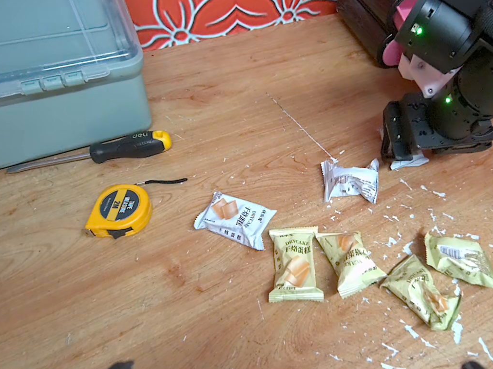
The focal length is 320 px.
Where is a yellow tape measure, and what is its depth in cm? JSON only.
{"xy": [121, 213], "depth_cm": 35.4}
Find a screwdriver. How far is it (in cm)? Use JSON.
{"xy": [147, 144], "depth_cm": 41.7}
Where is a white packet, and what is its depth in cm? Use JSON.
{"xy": [233, 218], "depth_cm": 36.5}
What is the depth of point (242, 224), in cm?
36.0
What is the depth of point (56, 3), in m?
0.315
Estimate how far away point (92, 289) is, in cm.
32.2
